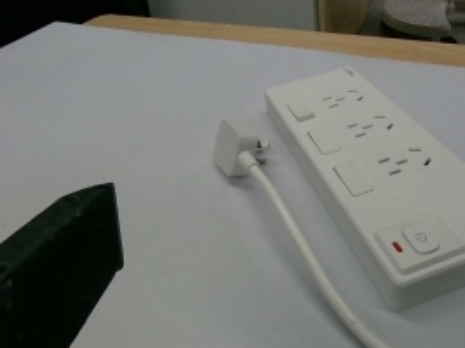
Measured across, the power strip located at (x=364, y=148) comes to 8.9 centimetres.
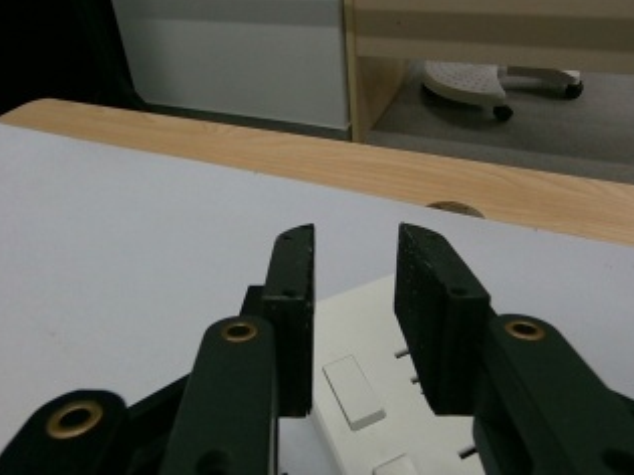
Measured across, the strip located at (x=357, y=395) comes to 1.4 centimetres.
